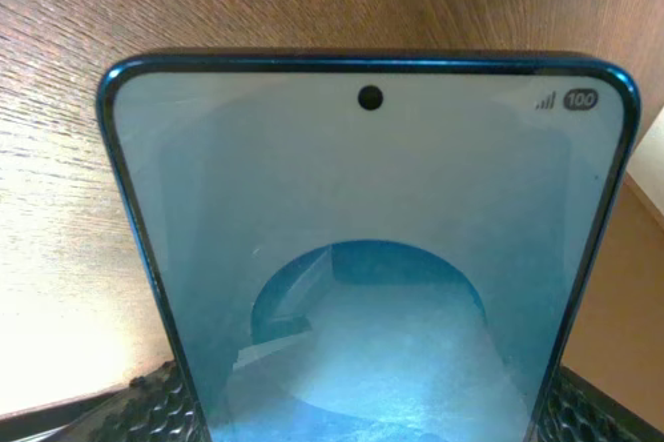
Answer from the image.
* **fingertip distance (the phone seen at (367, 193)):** 4.9 centimetres.
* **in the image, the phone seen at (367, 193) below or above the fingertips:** Above.
